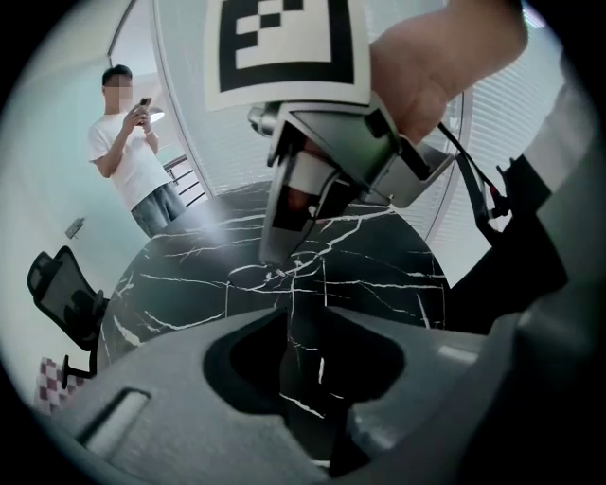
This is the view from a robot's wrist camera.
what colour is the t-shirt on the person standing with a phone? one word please white
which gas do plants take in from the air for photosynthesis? carbon dioxide
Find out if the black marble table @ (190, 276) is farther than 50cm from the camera No.
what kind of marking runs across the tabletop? thin marble-like veins
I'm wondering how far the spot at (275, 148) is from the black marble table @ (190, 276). 28.6cm.
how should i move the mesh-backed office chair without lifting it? push it gently by the backrest
